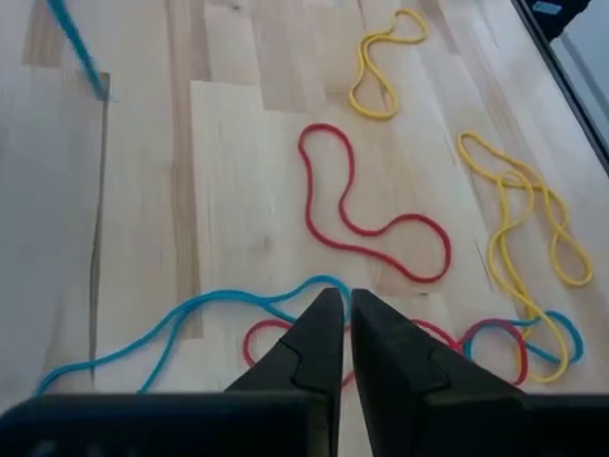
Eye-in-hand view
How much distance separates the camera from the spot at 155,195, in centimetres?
Approx. 21.1 cm
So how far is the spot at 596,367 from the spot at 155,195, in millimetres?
Approx. 265 mm
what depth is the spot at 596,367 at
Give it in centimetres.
Approx. 23.7 cm
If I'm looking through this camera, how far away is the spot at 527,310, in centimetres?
Approx. 24.2 cm
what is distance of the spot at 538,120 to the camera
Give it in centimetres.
Approx. 33.5 cm
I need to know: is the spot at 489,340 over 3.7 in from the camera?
Yes
